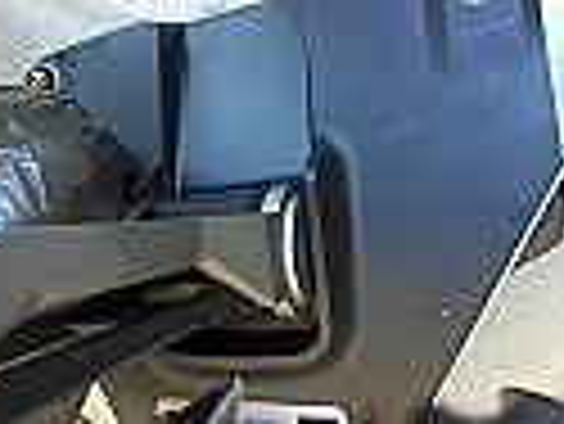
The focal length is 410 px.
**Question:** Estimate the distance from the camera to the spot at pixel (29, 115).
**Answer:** 34.9 centimetres

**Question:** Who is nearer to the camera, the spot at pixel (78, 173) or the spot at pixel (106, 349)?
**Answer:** the spot at pixel (106, 349)

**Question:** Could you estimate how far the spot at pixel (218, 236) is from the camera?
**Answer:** 28.8 centimetres

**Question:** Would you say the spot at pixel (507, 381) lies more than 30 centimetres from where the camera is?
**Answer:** yes

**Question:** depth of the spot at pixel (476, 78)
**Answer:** 36.6 centimetres

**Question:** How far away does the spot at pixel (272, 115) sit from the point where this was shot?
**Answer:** 46.9 centimetres

